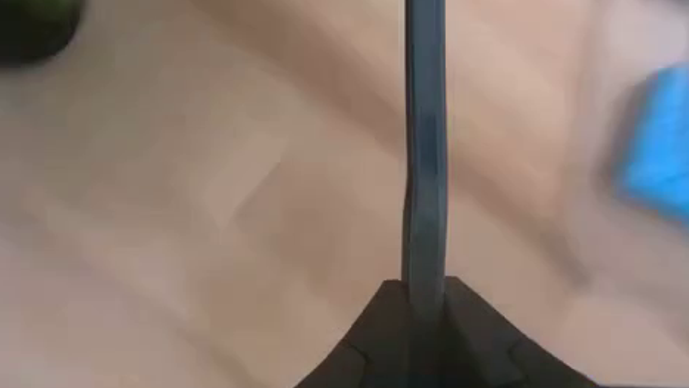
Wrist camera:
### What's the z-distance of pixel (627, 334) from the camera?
about 223 millimeters

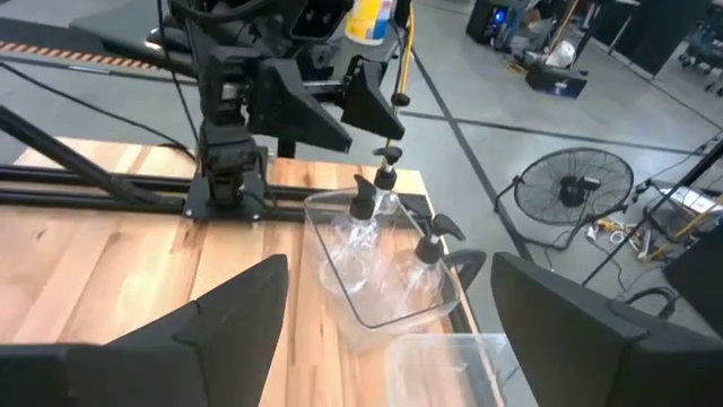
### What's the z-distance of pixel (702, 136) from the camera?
about 3804 millimeters

